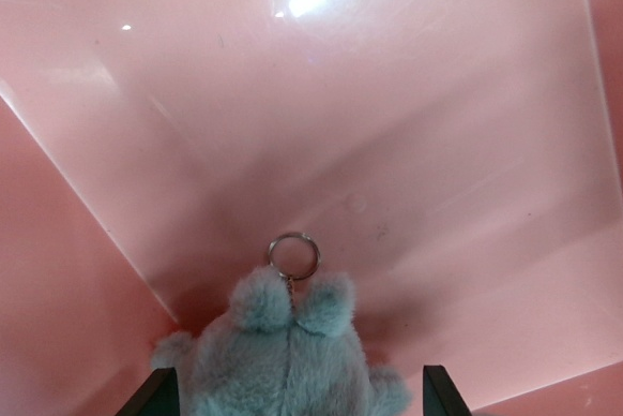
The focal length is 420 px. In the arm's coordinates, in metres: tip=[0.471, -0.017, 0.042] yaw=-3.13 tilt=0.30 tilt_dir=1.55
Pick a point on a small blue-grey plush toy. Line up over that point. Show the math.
Small blue-grey plush toy: pixel (284, 400)
Where the gripper would land: (300, 373)
Error right in the image ~ -0.005 m
Error up in the image ~ 0.001 m
Image right, in the arm's axes = (cos(yaw), sin(yaw)) = (cos(-3.13), sin(-3.13)) = (-1.000, -0.012)
Image up, in the arm's axes = (-sin(yaw), cos(yaw)) = (0.012, -1.000)
Move = error right * image right + error up * image up = -0.005 * (-1.000, -0.012) + 0.001 * (0.012, -1.000) = (0.005, -0.001) m
Goal = tip + move = (0.471, -0.017) + (0.005, -0.001) = (0.476, -0.018) m
Length of the move = sqrt(0.005**2 + (-0.001)**2) = 0.005 m
Lined up to begin with (within 0.02 m)? 0.005 < 0.02, so yes
